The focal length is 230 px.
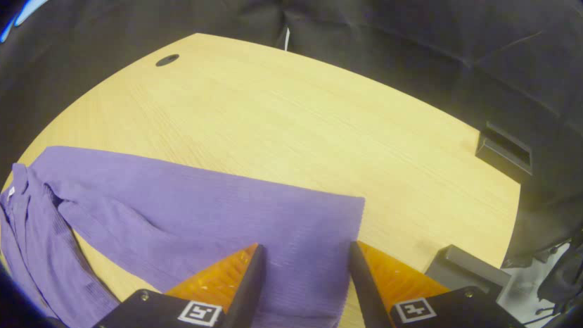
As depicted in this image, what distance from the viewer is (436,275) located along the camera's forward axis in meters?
0.120

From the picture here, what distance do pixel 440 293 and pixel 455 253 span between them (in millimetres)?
75

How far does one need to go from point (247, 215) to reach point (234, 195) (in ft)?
0.076

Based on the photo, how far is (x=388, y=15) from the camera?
365mm

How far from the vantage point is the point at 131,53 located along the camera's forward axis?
40.6cm

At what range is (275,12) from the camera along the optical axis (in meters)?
0.510

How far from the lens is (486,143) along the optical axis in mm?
173

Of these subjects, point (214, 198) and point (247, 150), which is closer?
point (214, 198)

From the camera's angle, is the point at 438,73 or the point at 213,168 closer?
the point at 213,168

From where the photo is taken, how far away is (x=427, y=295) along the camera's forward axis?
6.8 centimetres

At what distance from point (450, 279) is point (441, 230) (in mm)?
48

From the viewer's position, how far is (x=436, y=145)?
199 millimetres

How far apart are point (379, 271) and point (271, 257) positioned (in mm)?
73

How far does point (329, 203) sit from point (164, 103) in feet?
0.852

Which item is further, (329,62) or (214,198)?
(329,62)

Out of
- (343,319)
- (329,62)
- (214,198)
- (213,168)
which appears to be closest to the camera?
(343,319)

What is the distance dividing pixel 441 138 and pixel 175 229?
0.274 m

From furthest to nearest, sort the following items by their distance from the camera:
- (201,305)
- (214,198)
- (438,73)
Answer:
(438,73), (214,198), (201,305)

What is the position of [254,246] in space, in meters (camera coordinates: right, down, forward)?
(-0.024, 0.060, 0.136)

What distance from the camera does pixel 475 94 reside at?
0.363 meters

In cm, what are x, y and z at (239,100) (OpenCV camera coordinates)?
(-6.3, -8.5, 25.3)

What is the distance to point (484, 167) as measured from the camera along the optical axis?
176mm

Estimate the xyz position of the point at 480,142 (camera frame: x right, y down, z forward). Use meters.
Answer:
(0.209, -0.026, 0.184)
